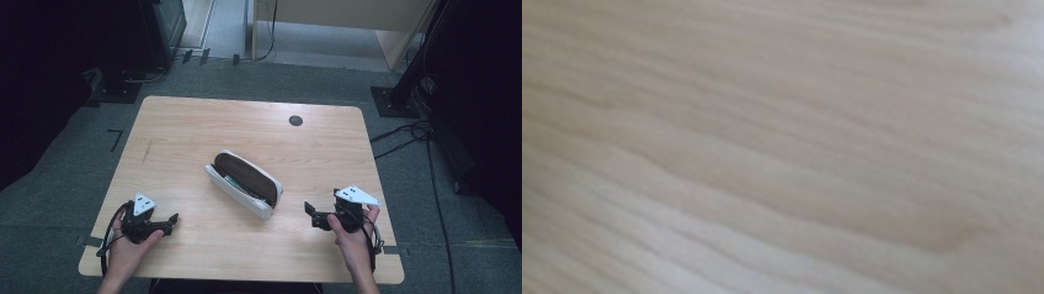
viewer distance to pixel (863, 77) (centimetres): 24.2
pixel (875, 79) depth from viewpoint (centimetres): 24.1
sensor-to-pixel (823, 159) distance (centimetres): 21.9
